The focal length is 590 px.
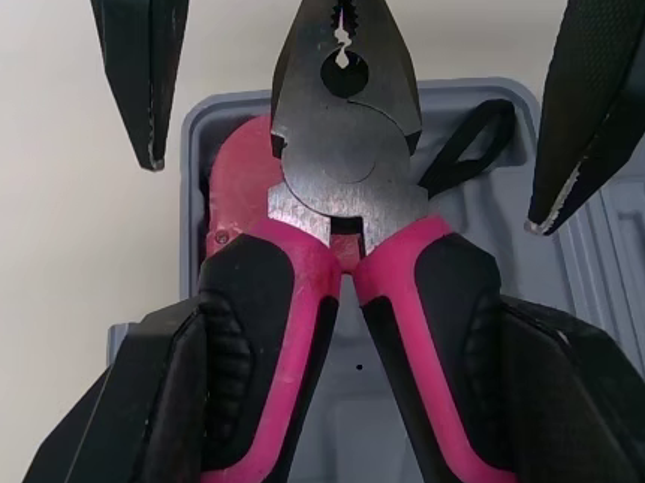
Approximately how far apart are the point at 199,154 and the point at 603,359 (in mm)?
153

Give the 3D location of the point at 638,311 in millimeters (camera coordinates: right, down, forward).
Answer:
(93, 21, 176)

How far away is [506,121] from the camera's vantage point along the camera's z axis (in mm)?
199

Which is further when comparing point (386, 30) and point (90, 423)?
point (386, 30)

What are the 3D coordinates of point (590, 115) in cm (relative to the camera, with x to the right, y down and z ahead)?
(4.1, -1.9, 9.2)

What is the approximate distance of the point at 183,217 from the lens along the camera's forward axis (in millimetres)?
185

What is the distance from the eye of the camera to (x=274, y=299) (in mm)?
84

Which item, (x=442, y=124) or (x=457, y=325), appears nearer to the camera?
(x=457, y=325)

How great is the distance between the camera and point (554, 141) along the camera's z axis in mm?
102

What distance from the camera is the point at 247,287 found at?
3.32 inches

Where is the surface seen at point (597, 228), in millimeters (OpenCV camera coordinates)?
(85, -4, 185)

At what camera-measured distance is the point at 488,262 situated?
87mm

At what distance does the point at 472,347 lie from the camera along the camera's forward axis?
81mm

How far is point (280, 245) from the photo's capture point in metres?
0.088

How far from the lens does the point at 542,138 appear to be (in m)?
0.107

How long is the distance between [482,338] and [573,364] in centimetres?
1.4

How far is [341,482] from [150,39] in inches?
5.08

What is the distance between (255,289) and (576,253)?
13.3cm

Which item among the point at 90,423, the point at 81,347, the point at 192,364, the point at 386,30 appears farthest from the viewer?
the point at 81,347

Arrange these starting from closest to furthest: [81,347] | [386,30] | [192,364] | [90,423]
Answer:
[90,423] < [192,364] < [386,30] < [81,347]

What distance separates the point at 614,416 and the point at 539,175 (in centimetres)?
5.3

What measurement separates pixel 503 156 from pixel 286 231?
0.133 metres
